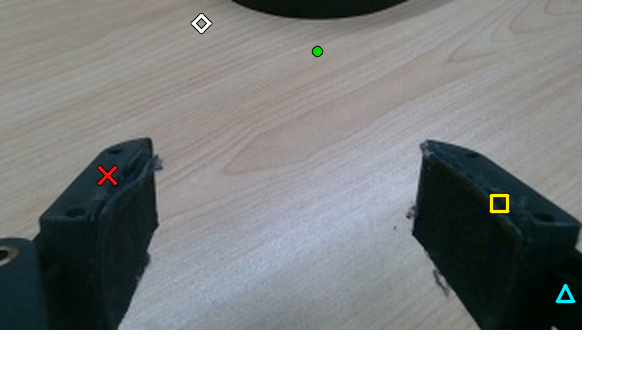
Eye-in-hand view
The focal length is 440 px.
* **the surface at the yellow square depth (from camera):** 3.1 in.
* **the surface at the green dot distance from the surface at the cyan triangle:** 7.1 in.
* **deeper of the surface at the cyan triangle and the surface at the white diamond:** The surface at the white diamond.
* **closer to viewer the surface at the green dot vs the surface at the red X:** The surface at the red X.
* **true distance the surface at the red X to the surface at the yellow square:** 2.8 in.
